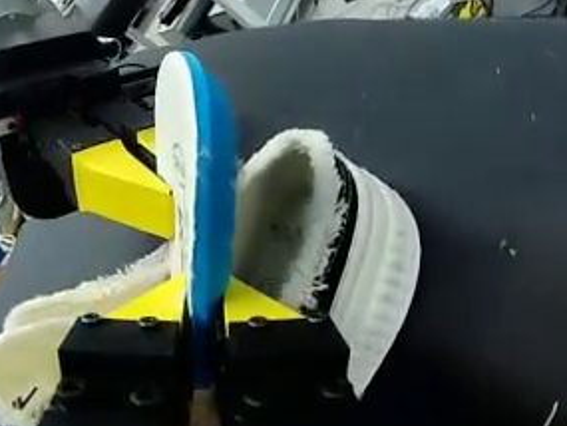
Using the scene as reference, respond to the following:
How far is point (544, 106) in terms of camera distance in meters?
0.134

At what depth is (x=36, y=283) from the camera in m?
0.416

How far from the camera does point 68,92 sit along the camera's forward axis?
0.169 m

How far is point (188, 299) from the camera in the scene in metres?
0.104

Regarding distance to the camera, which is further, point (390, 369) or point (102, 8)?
point (102, 8)

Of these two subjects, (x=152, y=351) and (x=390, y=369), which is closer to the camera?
(x=152, y=351)

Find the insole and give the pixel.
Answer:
(191,170)

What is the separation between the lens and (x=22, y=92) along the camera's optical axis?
0.155 metres

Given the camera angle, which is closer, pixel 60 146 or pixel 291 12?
pixel 60 146

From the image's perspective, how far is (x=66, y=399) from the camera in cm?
6.7

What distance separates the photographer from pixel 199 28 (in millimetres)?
1872

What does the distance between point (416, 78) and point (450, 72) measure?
0.71 inches

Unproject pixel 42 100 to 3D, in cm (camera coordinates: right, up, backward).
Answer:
(-10.8, 4.8, -16.2)

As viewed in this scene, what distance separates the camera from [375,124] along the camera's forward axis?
0.192 m

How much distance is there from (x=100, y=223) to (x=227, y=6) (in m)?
1.296

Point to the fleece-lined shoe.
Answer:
[335,237]

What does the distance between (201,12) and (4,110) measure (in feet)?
6.361

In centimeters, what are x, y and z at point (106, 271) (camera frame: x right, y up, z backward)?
(-13.5, -5.0, -30.8)

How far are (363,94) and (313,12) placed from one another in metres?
1.703
